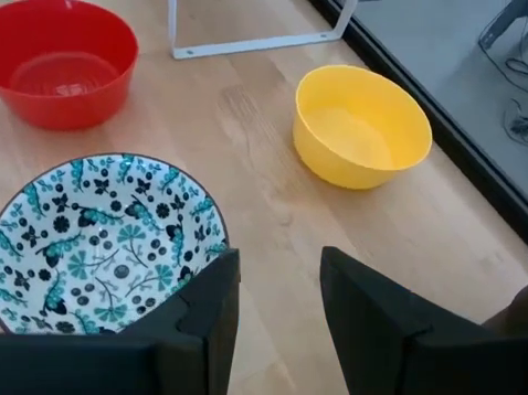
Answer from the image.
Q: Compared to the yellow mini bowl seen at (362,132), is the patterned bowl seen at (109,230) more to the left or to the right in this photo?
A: left
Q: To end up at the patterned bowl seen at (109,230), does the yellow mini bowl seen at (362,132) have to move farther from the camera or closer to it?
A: closer
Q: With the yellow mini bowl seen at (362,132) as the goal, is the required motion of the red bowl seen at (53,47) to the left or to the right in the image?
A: right
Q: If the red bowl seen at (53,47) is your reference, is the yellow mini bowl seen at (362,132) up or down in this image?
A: down
